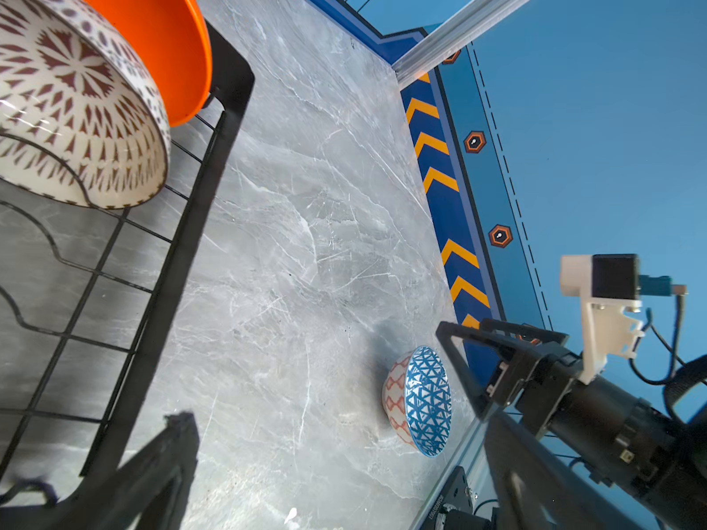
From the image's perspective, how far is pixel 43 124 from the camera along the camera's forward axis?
0.553 feet

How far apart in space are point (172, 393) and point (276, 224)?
0.559 ft

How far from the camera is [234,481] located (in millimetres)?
231

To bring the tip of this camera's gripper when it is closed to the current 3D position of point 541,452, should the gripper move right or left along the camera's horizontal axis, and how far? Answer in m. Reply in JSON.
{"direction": "right", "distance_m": 0.050}

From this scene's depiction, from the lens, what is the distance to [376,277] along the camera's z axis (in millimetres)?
437

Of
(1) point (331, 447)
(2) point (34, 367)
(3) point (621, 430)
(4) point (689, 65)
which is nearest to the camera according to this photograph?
(2) point (34, 367)

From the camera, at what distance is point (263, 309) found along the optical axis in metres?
0.282

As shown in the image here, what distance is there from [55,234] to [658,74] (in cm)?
76.8

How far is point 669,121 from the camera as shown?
1.549ft

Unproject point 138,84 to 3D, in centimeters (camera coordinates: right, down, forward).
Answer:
(-9.5, -7.4, 12.6)

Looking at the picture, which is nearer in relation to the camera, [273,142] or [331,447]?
[331,447]

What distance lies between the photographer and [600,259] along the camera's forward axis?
8.97 inches

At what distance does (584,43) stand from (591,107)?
104 millimetres

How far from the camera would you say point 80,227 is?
0.619ft

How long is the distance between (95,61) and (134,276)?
12.3 cm

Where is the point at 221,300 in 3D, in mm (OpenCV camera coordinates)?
(-114, 29, 251)

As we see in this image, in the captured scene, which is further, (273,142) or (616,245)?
(616,245)

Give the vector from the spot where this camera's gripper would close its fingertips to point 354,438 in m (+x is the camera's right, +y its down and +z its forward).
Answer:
(0.004, 0.133, 0.242)

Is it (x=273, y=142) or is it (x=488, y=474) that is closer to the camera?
(x=273, y=142)

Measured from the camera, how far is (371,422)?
365mm

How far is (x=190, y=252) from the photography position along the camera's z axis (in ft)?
0.573

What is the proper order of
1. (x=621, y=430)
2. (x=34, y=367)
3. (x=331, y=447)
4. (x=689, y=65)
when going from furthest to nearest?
(x=689, y=65)
(x=331, y=447)
(x=621, y=430)
(x=34, y=367)

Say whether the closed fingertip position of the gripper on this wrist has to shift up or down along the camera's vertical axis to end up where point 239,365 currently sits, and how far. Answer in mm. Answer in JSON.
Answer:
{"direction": "down", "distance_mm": 31}

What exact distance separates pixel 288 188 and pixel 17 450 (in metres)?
0.274

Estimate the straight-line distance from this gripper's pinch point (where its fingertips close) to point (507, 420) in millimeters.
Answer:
49

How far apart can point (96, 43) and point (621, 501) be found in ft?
2.729

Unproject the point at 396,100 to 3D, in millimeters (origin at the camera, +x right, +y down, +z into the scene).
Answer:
(91, -329, 633)
